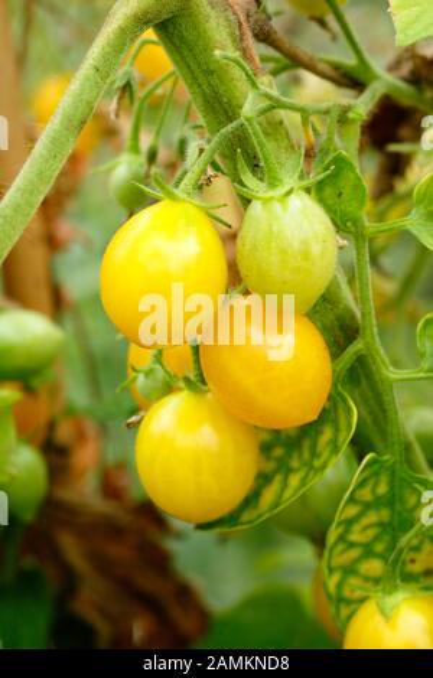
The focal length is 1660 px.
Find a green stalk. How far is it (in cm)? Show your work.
Location: (377, 345)
Endpoints: (357, 227), (400, 460)
Size in the image = √((400 − 357)² + (460 − 227)²) = 237 px
Physical size ≈ 5.4 cm
Distance from the camera = focal length × physical size / size in the image = 1660 × 5.4 / 237 = 37.8 cm
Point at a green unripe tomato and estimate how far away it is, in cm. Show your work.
Location: (287, 248)
Endpoints: (273, 199), (305, 312)
Size in the image = √((305 − 273)² + (312 − 199)²) = 117 px
Physical size ≈ 2.4 cm
Distance from the camera = focal length × physical size / size in the image = 1660 × 2.4 / 117 = 34.1 cm
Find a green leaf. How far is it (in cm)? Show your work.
Location: (293, 463)
Endpoints: (225, 530), (352, 404)
Size in the image = √((352 − 225)² + (530 − 404)²) = 179 px
Physical size ≈ 4.3 cm
Distance from the camera = focal length × physical size / size in the image = 1660 × 4.3 / 179 = 39.9 cm
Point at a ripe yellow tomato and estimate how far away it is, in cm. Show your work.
Location: (162, 267)
Endpoints: (117, 326), (202, 211)
Size in the image = √((202 − 117)² + (326 − 211)²) = 143 px
Physical size ≈ 3.0 cm
Distance from the camera = focal length × physical size / size in the image = 1660 × 3.0 / 143 = 34.8 cm
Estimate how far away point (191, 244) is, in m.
0.34
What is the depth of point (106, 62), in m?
0.34
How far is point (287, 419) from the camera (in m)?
0.37
